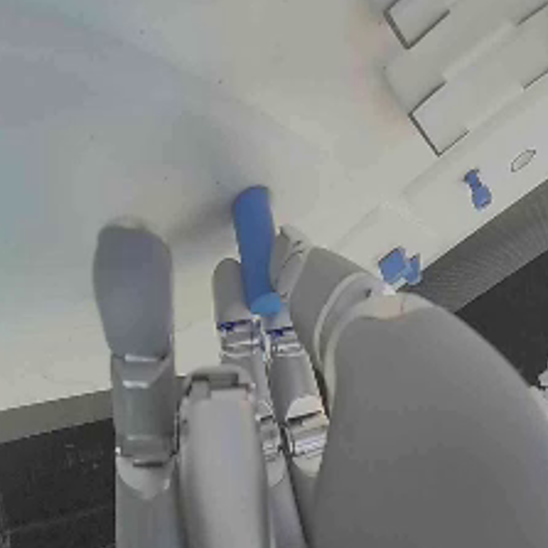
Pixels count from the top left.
Input: What's the depth of the small blue peg @ [251, 242] in this frame, in inches? Format: JSON
Output: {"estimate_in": 5.1}
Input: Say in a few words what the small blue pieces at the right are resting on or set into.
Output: The pale panel
Input: i need the depth for the surface at [104, 84]
[inches] Format: JSON
Output: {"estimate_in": 3.6}
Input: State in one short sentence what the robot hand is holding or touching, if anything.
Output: The robot hand is holding a blue cylindrical peg between its fingers.
Input: How much distance lies between the small blue peg @ [251, 242] and the surface at [532, 106], point to point, in inches? Format: JSON
Output: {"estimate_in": 6.8}
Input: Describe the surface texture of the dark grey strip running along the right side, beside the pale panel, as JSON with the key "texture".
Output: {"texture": "ribbed"}
Input: From this vantage point, how far off is the surface at [168, 217], in inches? Format: JSON
Output: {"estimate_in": 5.6}
